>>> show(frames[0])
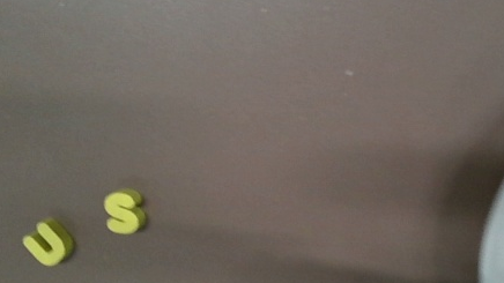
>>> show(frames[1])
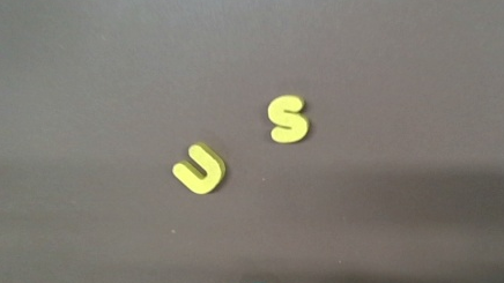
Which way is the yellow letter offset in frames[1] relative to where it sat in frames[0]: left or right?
right
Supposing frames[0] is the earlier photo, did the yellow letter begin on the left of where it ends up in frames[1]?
yes
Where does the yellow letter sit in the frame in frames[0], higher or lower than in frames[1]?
lower
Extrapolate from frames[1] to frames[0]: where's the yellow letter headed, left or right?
left
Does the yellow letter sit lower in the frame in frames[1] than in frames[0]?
no
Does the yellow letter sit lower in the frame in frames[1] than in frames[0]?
no
